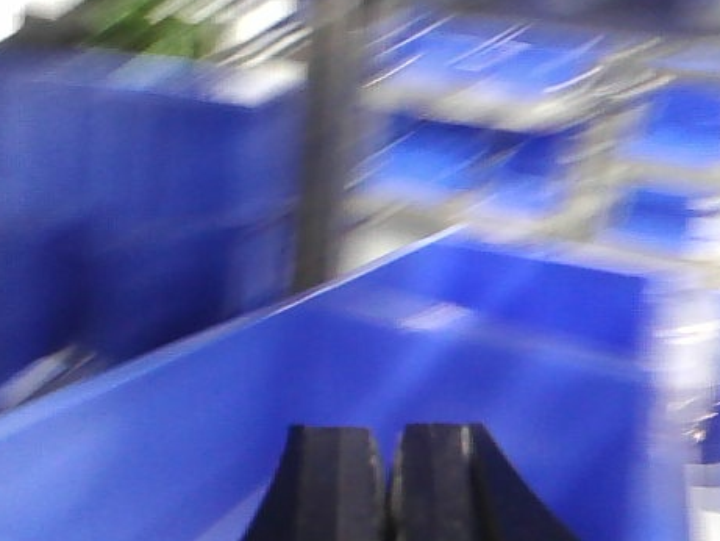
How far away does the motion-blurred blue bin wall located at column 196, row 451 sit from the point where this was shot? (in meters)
Somewhere near 0.579 m.
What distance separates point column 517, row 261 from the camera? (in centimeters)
Point column 517, row 261 sits about 103.7 cm away.
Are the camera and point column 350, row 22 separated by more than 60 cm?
yes
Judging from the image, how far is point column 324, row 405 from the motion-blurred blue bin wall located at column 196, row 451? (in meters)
I'd say 0.168 m.
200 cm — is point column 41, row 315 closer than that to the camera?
yes
